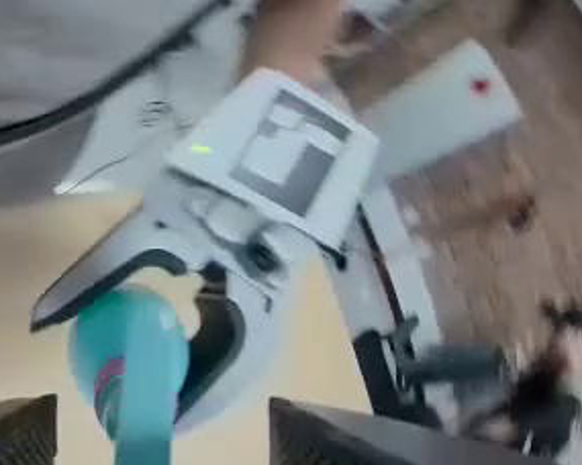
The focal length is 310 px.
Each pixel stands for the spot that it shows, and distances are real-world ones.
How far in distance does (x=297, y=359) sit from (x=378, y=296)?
97.70 inches

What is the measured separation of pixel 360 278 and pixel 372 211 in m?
0.725

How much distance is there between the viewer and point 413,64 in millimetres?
2787

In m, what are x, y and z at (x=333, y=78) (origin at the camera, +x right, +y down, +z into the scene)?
(0.509, -1.538, 3.178)

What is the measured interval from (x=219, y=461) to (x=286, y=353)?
227 millimetres

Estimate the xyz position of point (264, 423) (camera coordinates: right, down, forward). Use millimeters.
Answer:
(-23, 312, 477)

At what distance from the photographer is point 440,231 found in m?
2.859

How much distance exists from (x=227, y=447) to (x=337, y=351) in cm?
34.4

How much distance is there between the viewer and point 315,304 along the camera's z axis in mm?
682

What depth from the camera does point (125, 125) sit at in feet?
5.196

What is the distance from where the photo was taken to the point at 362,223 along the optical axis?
3.176 m

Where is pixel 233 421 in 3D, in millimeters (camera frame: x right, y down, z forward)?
(-68, 288, 432)

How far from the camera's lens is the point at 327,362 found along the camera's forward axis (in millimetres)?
654

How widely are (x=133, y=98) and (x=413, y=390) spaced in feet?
10.984

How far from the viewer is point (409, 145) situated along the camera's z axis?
236.9 cm

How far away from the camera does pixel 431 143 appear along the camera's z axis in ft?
7.504

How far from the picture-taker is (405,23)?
2.733 metres
